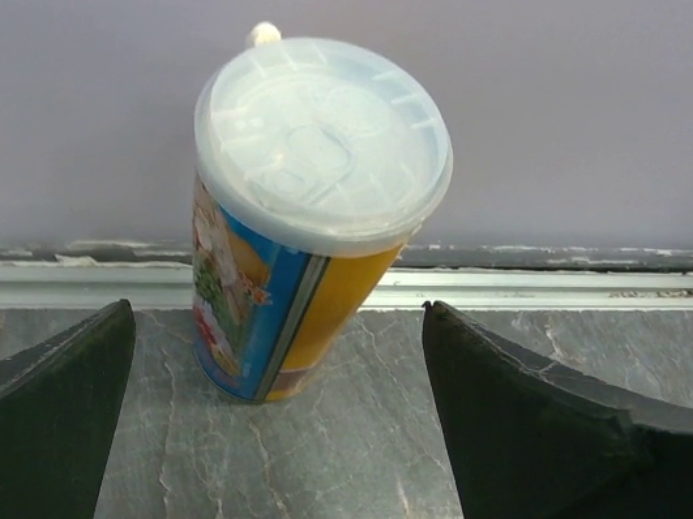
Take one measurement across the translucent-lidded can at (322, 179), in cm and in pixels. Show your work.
Actual size ≈ 10.7 cm
Edge pixels: (318, 360), (326, 41)
Apparent size = √((326 − 318)² + (360 − 41)²) = 319 px
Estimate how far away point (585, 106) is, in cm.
24.8
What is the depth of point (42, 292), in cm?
29.1
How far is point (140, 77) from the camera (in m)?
0.20
